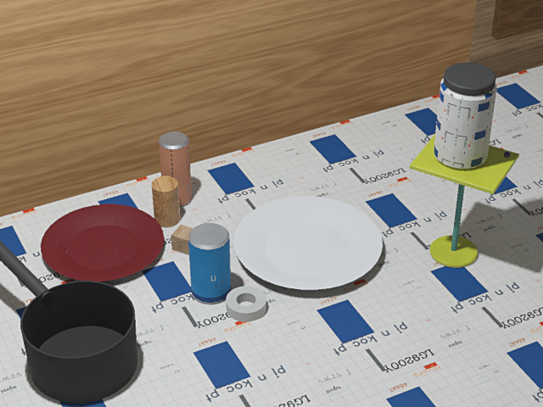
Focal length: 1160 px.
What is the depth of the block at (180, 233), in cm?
201.9
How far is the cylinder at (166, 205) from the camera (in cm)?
207.0
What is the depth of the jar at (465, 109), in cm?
181.5
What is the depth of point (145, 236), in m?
2.021
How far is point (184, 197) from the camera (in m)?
2.094
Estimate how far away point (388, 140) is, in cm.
227.7
